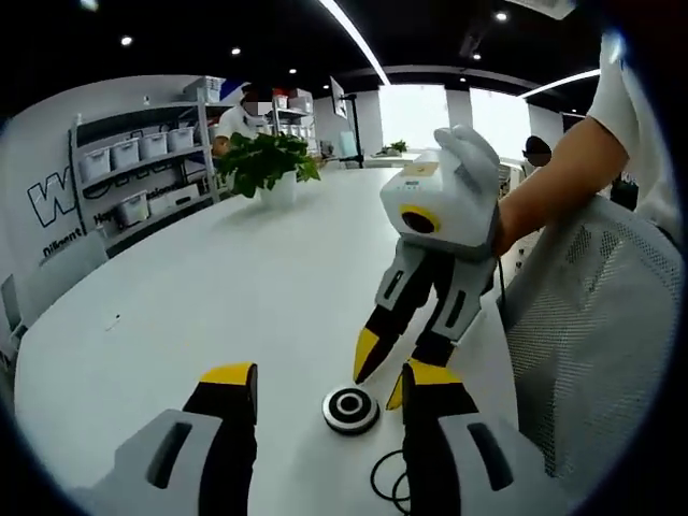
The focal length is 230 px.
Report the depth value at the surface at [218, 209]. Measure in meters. roughly 0.965 m
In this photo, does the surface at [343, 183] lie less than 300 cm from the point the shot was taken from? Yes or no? yes
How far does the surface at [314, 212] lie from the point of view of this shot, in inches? roughly 26.8 in
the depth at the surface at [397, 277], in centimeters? roughly 18.5 cm
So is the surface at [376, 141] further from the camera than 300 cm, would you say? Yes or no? yes
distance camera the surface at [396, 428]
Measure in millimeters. roughly 138 mm
